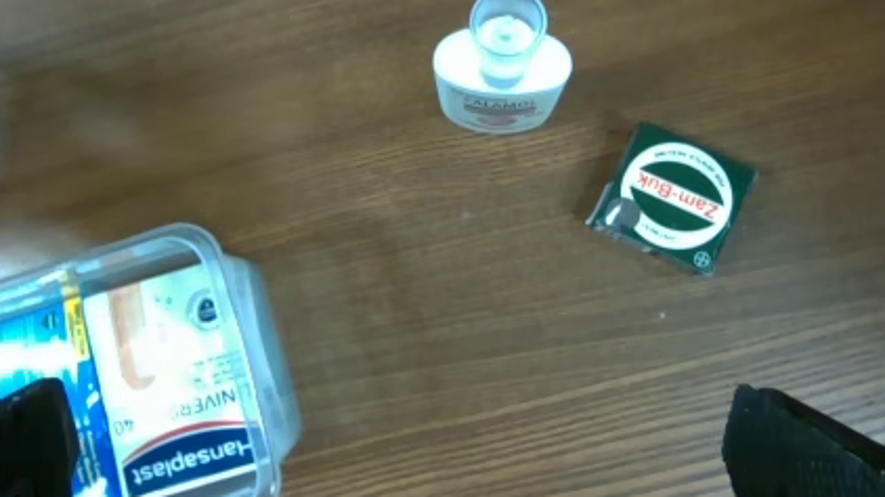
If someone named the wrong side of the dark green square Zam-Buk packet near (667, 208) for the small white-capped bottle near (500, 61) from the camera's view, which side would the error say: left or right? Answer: right
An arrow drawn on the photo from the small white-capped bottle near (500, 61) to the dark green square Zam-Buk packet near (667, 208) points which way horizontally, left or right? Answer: right
